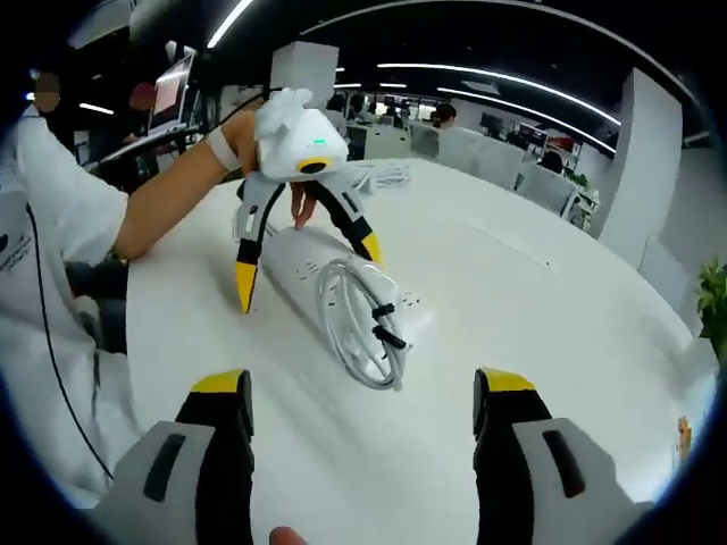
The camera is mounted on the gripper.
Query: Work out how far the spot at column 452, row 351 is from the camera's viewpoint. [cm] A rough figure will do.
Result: 21
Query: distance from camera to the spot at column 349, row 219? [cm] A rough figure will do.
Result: 26
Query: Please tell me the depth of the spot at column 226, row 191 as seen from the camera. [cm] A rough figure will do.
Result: 50
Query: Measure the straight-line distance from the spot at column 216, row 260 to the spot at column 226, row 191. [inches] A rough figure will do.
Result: 13
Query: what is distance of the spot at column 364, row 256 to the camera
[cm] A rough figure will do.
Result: 28
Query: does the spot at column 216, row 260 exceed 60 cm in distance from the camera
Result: no
